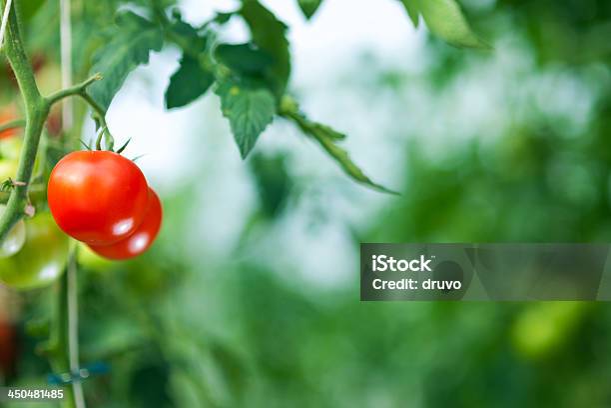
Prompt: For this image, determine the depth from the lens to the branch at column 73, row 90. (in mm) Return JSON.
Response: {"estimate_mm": 737}

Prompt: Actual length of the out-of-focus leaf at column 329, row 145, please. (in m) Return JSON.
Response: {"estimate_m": 0.103}

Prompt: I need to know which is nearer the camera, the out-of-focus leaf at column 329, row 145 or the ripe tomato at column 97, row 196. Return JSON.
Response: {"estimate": "ripe tomato"}

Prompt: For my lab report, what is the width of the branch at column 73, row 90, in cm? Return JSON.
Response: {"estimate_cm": 0.5}

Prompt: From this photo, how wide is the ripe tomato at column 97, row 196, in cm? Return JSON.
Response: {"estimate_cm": 6.1}

